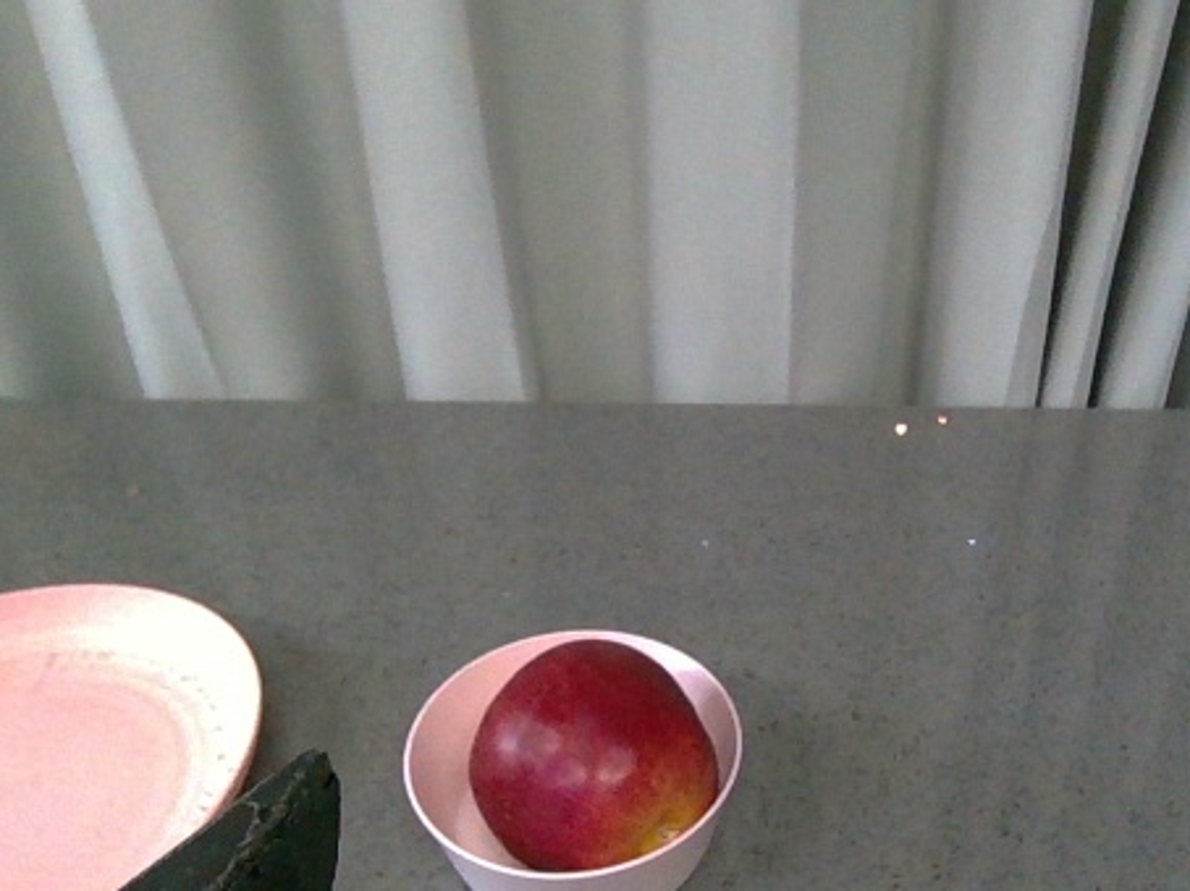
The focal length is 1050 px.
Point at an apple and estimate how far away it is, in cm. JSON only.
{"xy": [593, 763], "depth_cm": 34.3}
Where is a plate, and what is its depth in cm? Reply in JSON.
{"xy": [45, 737], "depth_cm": 44.1}
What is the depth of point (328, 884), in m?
0.10
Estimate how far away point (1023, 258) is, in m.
0.62
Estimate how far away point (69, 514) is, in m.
0.60
